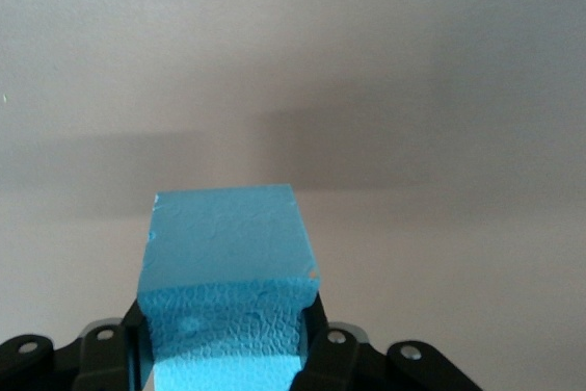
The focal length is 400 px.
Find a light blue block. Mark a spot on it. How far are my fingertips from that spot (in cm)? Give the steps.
Where the fingertips would meet: pixel (231, 312), depth ≈ 16.4 cm
Light blue block: pixel (229, 276), depth ≈ 12.3 cm
Ahead = object depth − fingertip depth = 12.3 − 16.4 = -4.1 cm
Right of the fingertips ≈ 0.2 cm
Down from the fingertips ≈ -2.7 cm
Total distance = √(ahead² + right² + down²) = √((-4.1)² + 0.2² + (-2.7)²) = 4.9 cm
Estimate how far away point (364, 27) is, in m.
0.23
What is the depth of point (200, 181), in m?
0.28
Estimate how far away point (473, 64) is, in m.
0.24
